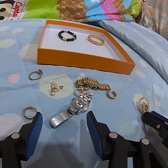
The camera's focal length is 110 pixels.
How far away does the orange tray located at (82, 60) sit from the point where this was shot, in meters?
0.199 m

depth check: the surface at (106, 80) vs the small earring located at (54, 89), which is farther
The surface at (106, 80)

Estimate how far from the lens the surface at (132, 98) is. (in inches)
7.9 in

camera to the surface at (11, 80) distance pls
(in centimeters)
14.5 cm

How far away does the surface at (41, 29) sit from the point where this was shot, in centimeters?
30.0 cm

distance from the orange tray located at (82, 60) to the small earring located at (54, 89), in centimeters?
7.5 cm

